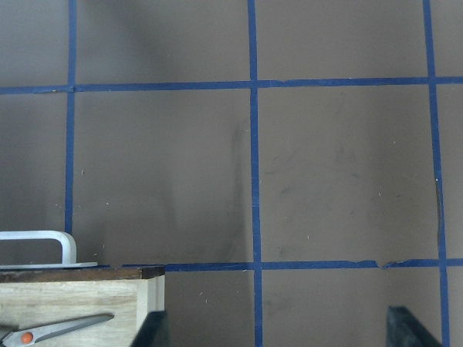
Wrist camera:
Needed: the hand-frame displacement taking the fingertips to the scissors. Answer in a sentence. It's 23.6 cm left, 10.6 cm down and 16.5 cm forward.
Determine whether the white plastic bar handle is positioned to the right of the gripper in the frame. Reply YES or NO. NO
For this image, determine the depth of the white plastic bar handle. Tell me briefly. 32.4 cm, roughly.
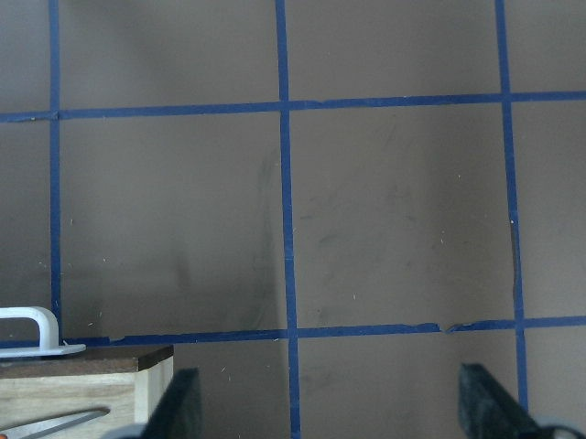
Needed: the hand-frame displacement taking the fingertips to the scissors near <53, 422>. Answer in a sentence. It's 19.7 cm left, 11.3 cm down and 14.9 cm forward.
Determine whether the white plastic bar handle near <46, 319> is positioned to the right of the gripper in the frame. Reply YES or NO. NO
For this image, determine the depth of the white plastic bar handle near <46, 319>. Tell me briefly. 30.1 cm, roughly.
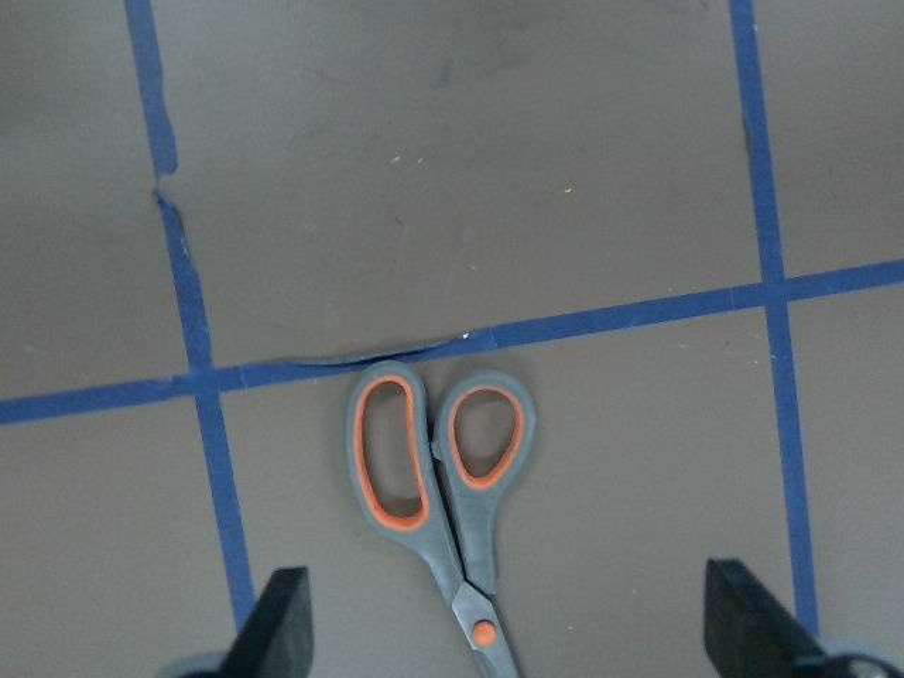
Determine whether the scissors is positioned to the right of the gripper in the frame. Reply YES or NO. NO
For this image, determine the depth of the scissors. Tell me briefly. 26.7 cm, roughly.
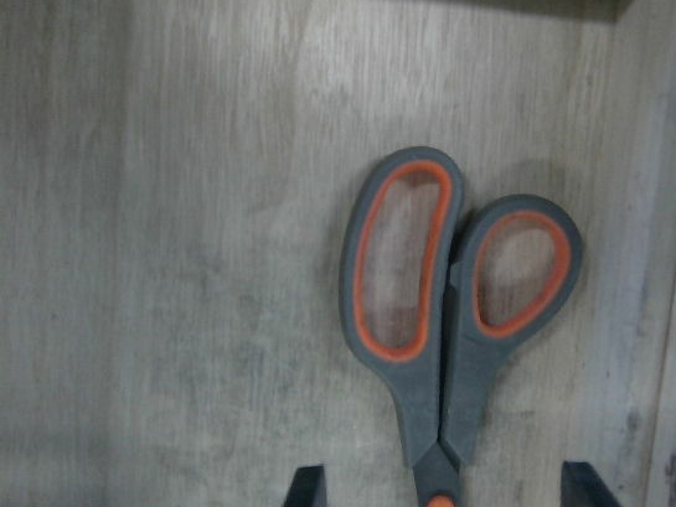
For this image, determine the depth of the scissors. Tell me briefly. 19.2 cm, roughly.
